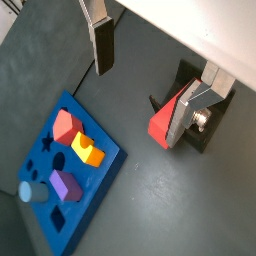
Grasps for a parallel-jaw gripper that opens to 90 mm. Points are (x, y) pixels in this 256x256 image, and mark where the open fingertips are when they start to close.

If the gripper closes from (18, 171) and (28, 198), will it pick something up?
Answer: No

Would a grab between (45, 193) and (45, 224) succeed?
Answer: No

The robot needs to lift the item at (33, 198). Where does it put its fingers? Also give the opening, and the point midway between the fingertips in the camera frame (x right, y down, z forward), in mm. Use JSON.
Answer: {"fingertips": [[33, 206], [40, 176]], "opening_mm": 54, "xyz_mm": [-213, 113, 375]}

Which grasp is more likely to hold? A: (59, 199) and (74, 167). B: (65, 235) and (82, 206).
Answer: A

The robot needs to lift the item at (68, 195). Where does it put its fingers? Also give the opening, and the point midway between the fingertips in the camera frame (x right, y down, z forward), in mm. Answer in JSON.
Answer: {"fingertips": [[64, 164], [73, 210]], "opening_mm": 84, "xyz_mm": [-124, 94, 343]}

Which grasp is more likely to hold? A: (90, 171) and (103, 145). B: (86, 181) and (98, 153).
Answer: A

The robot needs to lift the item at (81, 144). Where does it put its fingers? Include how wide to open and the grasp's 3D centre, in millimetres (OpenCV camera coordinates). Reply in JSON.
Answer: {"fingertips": [[83, 163], [93, 143]], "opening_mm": 40, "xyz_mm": [-80, 40, 344]}

